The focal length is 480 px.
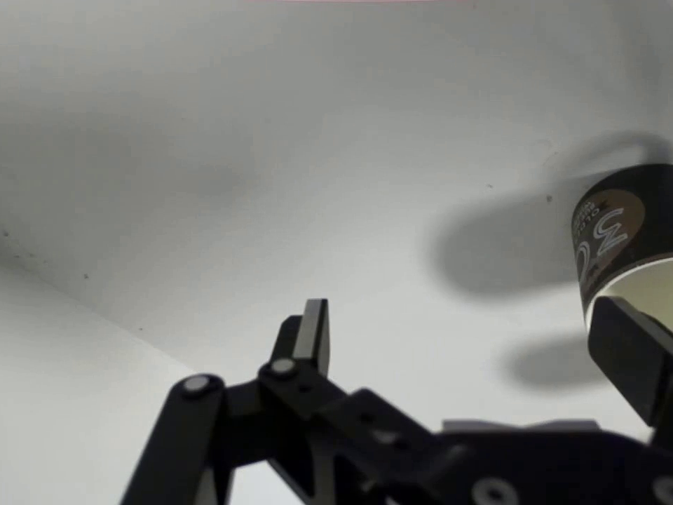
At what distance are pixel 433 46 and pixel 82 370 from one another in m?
0.478

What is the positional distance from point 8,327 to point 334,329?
33.6 centimetres

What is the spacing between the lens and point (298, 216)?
390 mm

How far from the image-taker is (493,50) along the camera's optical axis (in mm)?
271

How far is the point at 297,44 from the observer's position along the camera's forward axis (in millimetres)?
300

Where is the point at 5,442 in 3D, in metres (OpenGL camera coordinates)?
(-0.305, -0.176, -0.460)

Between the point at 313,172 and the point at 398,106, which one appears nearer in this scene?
the point at 398,106

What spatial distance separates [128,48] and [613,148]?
323 millimetres

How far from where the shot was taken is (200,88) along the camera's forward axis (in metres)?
0.338

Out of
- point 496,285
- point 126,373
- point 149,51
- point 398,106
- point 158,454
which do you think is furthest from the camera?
point 126,373

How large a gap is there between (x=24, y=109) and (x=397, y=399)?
43.4 cm

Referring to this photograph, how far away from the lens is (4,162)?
1.430 feet

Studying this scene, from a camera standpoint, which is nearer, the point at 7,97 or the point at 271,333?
the point at 7,97

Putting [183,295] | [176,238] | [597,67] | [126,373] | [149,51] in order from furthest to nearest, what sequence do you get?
[126,373]
[183,295]
[176,238]
[149,51]
[597,67]

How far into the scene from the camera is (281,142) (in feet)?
1.142

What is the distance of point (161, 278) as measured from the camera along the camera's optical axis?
48.7 centimetres

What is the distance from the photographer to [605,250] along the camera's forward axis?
25.9cm

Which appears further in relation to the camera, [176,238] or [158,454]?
[176,238]

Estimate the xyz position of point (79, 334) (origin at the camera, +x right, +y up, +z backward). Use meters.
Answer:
(-0.281, -0.090, -0.541)

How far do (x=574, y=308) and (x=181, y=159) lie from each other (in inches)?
13.17

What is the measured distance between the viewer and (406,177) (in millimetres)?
340

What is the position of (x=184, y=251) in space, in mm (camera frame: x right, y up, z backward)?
(-141, 1, -452)

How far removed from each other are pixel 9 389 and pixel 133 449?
0.434 ft
